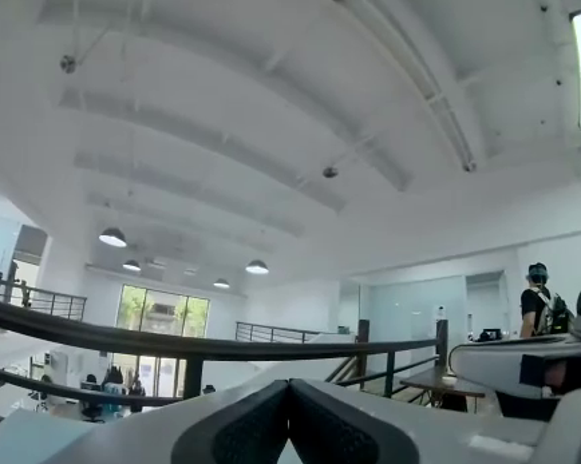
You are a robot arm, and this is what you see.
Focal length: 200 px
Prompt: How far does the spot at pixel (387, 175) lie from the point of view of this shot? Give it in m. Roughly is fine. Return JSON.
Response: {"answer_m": 3.3}

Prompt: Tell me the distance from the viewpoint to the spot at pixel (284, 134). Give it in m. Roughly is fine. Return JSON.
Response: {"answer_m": 3.2}

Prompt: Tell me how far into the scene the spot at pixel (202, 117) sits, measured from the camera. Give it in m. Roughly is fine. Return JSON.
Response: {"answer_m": 2.9}

